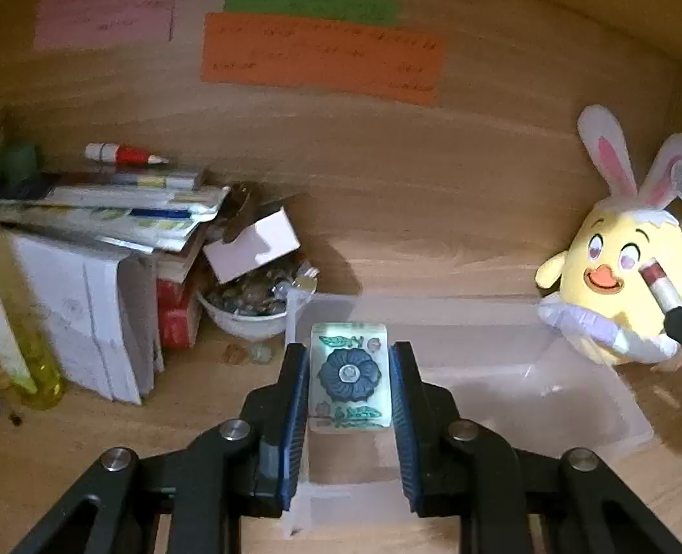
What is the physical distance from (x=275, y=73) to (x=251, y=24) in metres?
0.049

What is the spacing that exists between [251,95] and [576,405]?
0.399m

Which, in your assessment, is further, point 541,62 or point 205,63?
point 541,62

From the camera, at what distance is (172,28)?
265 millimetres

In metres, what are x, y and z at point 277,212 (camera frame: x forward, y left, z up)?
(0.305, 0.050, 0.051)

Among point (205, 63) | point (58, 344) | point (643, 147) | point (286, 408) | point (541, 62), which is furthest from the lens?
point (643, 147)

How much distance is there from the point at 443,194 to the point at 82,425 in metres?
0.390

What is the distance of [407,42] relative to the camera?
297 mm

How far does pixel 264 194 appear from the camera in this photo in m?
0.363

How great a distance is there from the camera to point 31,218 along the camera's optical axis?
0.215m

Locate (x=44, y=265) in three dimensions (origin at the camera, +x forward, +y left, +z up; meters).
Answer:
(0.203, 0.192, 0.004)

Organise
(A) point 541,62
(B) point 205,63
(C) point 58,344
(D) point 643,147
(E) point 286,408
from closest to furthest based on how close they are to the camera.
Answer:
(E) point 286,408
(C) point 58,344
(B) point 205,63
(A) point 541,62
(D) point 643,147

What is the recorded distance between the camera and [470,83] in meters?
0.322

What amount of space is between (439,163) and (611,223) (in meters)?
0.192

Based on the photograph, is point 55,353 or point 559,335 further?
point 559,335

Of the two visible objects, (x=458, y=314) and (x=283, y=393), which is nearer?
(x=283, y=393)

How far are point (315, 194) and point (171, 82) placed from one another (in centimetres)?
17.1

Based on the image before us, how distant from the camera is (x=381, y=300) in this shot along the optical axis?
30.6 cm

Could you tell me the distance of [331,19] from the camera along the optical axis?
279mm

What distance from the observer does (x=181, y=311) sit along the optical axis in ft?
0.973

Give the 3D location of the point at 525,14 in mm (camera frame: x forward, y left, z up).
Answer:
(282, -173, 244)

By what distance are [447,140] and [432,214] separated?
0.079 m

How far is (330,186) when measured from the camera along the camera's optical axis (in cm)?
36.7
